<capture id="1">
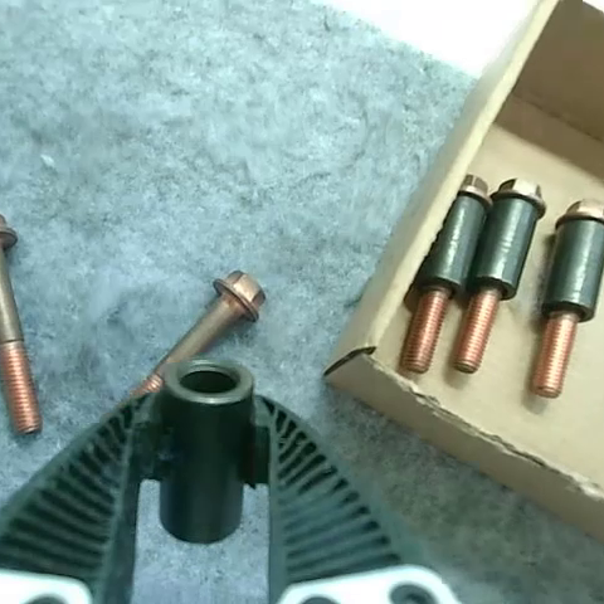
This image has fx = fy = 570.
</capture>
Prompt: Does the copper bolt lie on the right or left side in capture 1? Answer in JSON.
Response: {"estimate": "right"}

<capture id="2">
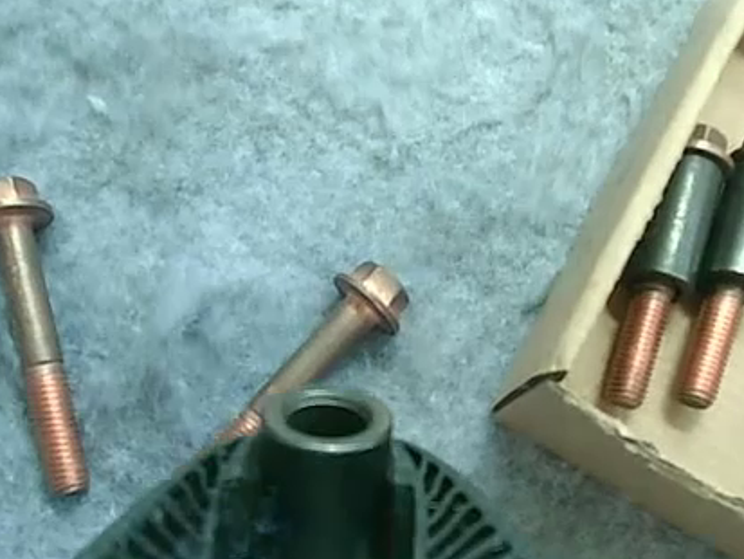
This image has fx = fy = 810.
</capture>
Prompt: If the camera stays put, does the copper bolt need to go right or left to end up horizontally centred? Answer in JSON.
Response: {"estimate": "left"}

